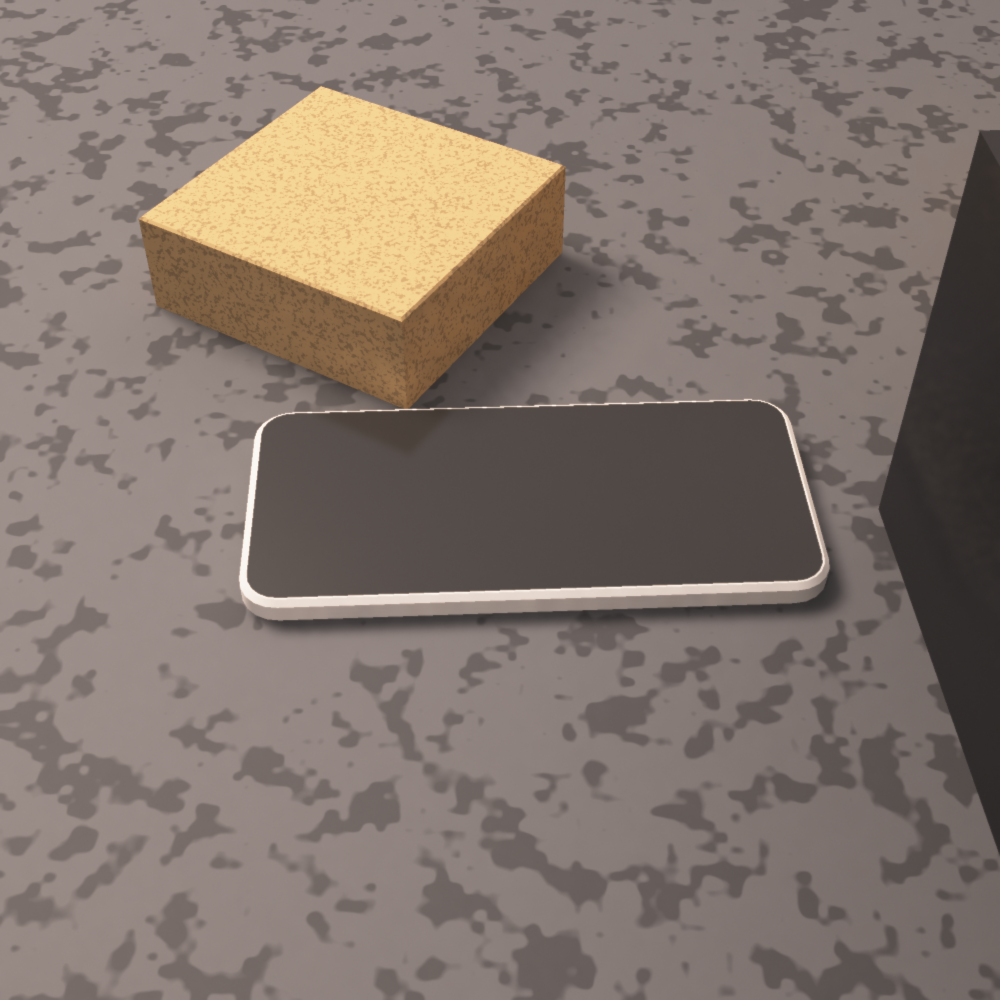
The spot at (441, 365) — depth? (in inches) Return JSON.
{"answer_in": 17.4}

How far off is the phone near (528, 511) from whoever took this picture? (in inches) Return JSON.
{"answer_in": 15.5}

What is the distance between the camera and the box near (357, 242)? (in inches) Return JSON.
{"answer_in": 17.2}

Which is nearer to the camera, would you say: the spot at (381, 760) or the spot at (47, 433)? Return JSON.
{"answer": "spot at (381, 760)"}

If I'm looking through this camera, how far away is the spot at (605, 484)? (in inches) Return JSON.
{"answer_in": 15.8}

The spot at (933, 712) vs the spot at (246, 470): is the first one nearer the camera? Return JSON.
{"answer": true}

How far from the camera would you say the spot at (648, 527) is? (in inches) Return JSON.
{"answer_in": 15.3}

